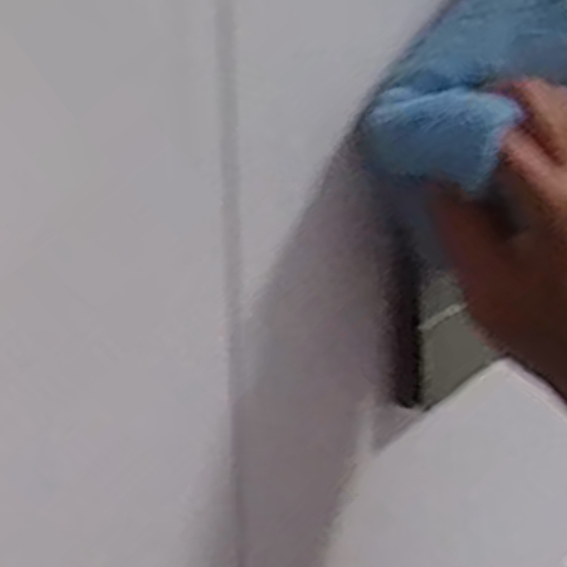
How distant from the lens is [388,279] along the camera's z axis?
19.24 inches

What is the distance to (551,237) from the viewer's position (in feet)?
1.397

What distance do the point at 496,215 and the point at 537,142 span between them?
0.032m

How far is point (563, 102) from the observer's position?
0.441 metres

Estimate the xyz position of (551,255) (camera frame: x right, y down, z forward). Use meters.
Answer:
(0.103, -0.011, 0.429)

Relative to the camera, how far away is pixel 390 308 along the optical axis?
0.497 m

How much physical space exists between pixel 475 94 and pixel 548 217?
55 millimetres

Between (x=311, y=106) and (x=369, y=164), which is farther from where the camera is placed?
(x=311, y=106)

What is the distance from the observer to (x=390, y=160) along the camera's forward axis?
1.433 feet

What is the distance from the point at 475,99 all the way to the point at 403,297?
0.107 meters

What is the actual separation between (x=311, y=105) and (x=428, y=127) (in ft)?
0.672

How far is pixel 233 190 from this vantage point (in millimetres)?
391

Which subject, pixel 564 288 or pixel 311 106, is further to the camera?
pixel 311 106

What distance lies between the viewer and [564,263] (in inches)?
16.89

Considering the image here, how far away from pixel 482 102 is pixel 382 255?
0.299 feet

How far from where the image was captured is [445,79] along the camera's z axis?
44.4 cm

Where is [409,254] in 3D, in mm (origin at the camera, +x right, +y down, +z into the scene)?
(54, -13, 476)

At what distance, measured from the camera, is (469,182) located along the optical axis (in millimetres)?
422

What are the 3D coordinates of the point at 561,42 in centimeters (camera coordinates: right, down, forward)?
(11.3, -9.9, 45.0)

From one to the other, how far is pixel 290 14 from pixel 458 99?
184 millimetres
